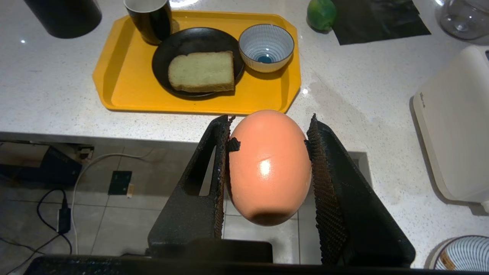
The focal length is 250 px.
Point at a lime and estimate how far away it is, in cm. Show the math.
Location: (325, 13)
Endpoints: (307, 16), (335, 16)
Apparent size = 335 - 307 = 28 px
Actual size ~ 6.6 cm
Distance from the camera = focal length * actual size / apparent size = 250 * 6.6 / 28 = 58.9 cm
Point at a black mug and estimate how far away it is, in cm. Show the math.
Location: (153, 12)
Endpoints: (133, 22), (171, 22)
Apparent size = 171 - 133 = 38 px
Actual size ~ 7.7 cm
Distance from the camera = focal length * actual size / apparent size = 250 * 7.7 / 38 = 50.7 cm
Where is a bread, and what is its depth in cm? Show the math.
Location: (201, 71)
Endpoints: (168, 74), (233, 70)
Apparent size = sqrt((233 - 168)**2 + (74 - 70)**2) = 65 px
Actual size ~ 13.3 cm
Distance from the camera = focal length * actual size / apparent size = 250 * 13.3 / 65 = 51.2 cm
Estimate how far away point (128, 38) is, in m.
0.585
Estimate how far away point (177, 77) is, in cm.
50.7
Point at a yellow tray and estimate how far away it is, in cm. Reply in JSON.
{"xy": [131, 92], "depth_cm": 52.2}
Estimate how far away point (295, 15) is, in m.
0.643
